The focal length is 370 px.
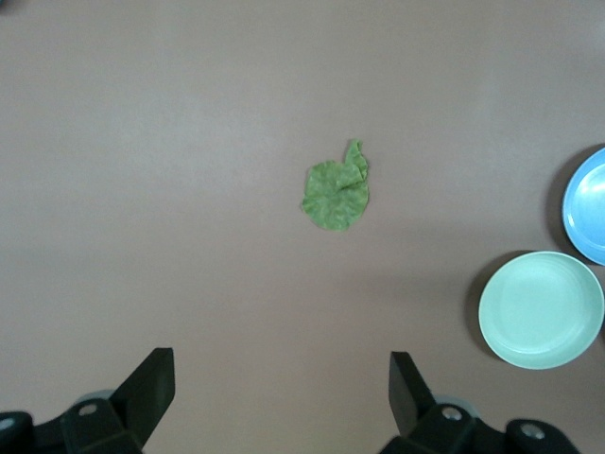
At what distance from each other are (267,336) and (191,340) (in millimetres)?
137

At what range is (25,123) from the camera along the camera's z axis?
60.8 centimetres

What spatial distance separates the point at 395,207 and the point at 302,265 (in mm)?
183

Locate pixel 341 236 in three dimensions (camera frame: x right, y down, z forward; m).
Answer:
(0.060, 0.010, 0.613)

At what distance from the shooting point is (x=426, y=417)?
10.5cm

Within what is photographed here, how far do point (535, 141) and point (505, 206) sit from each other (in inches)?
4.42

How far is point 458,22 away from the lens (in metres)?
0.563

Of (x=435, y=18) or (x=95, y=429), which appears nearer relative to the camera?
(x=95, y=429)

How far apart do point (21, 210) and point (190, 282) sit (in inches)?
12.51

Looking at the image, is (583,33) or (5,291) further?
(5,291)

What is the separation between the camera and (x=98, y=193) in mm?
619

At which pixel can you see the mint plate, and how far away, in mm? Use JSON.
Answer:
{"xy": [541, 309], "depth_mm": 606}

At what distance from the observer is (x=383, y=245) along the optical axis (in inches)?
24.10

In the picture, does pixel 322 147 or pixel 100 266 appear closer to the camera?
pixel 322 147

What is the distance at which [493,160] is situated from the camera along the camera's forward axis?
588mm

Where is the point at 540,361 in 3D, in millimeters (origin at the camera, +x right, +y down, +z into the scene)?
(392, 218, 606)

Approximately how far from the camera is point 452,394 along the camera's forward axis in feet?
2.098

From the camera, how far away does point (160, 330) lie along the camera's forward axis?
0.645m
